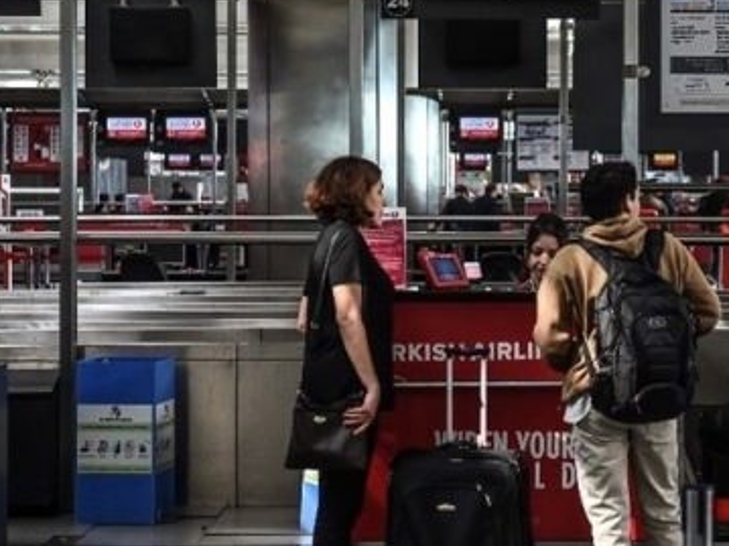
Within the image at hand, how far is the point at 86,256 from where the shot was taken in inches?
793

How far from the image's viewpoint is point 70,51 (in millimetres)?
7426

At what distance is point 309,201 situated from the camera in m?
5.35

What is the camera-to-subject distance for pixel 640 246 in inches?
197

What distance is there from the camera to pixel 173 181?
1169 inches

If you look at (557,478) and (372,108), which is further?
(372,108)

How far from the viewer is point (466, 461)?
522 centimetres

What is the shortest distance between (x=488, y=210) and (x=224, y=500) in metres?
8.99

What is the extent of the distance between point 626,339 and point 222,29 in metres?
21.2

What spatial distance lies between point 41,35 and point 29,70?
1666 mm

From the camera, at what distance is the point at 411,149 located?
53.3 feet

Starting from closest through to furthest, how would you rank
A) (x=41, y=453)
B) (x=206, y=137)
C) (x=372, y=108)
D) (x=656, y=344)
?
(x=656, y=344)
(x=41, y=453)
(x=372, y=108)
(x=206, y=137)

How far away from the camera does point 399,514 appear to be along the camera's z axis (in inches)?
206

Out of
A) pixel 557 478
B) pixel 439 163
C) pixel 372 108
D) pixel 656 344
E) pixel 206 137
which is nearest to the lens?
pixel 656 344

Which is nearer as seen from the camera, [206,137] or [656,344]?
[656,344]

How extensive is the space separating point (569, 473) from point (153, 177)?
78.0ft

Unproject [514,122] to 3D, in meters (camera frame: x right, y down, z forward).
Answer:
(2.75, -2.76, 27.66)

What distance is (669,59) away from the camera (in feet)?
22.8

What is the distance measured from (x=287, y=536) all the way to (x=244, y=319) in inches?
74.2

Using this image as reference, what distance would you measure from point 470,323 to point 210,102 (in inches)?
817

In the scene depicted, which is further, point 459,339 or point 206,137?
point 206,137

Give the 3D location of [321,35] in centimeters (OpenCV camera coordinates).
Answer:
(-33, -187, 1197)

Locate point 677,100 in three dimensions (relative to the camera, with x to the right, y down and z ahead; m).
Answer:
(1.46, -0.81, 6.97)
